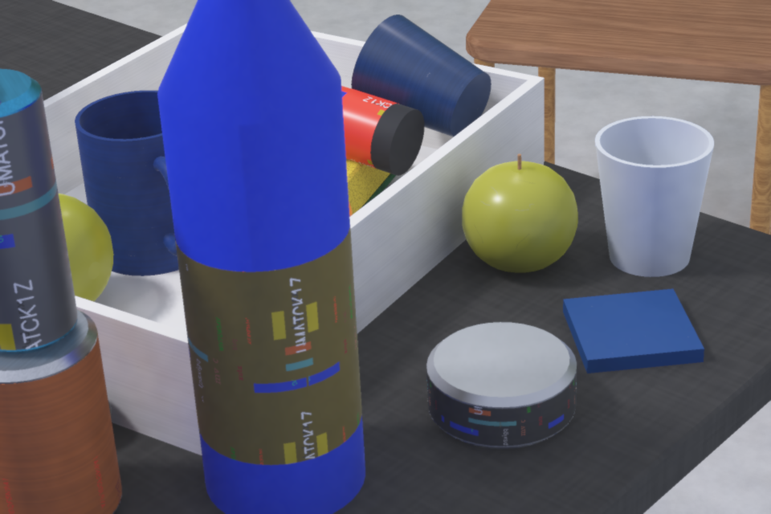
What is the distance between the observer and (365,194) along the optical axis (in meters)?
1.145

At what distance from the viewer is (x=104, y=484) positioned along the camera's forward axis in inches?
33.59

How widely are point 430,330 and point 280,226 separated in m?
0.266

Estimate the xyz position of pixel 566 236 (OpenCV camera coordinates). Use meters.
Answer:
(0.116, -0.013, 1.049)

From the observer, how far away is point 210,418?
84.3 cm

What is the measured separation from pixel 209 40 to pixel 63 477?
0.794 feet

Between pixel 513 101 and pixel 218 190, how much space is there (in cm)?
41.1

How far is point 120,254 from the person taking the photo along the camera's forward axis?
3.553ft

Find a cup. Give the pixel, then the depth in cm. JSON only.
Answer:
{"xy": [422, 75], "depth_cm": 112.3}

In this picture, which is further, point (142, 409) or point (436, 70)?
point (436, 70)

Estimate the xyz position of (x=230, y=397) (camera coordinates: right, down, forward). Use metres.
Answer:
(-0.078, 0.071, 0.824)

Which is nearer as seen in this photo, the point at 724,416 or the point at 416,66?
the point at 724,416

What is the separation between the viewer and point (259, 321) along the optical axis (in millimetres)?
796

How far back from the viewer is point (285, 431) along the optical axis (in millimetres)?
829

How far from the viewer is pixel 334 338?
82.0 cm

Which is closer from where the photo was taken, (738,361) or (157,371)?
(157,371)

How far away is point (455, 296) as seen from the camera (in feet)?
3.455

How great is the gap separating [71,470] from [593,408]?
30.0 cm
